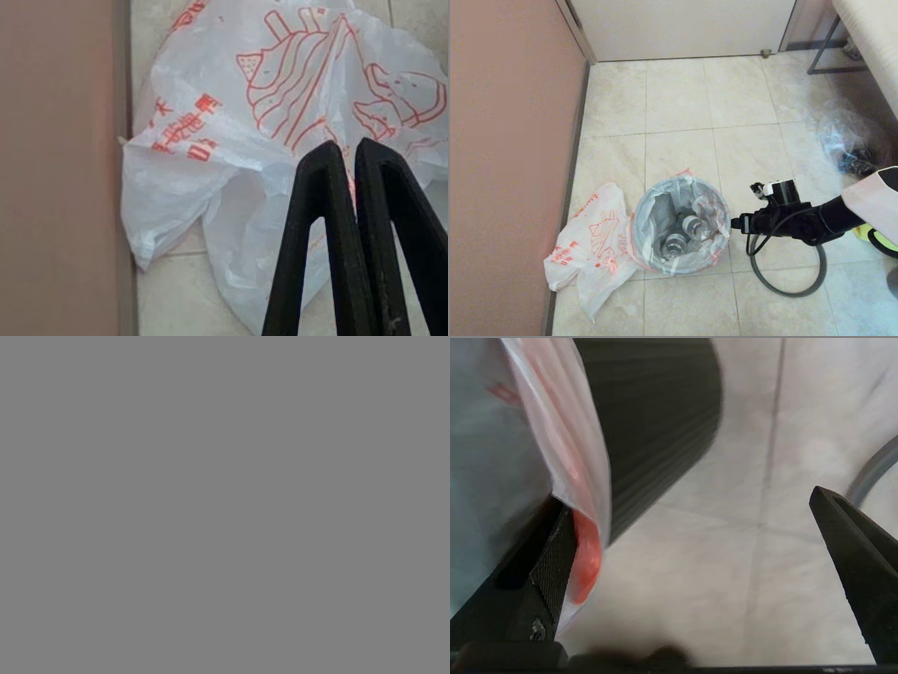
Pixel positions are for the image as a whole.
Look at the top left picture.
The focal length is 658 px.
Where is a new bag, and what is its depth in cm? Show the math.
Pixel: (276, 84)
Endpoints: (207, 253), (402, 29)
Apparent size = √((402 - 207)² + (253 - 29)²) = 297 px
Physical size ≈ 29.6 cm
Distance from the camera = focal length · physical size / apparent size = 658 · 29.6 / 297 = 65.6 cm
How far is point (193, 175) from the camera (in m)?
0.570
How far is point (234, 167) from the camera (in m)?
0.574
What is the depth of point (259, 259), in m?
0.636
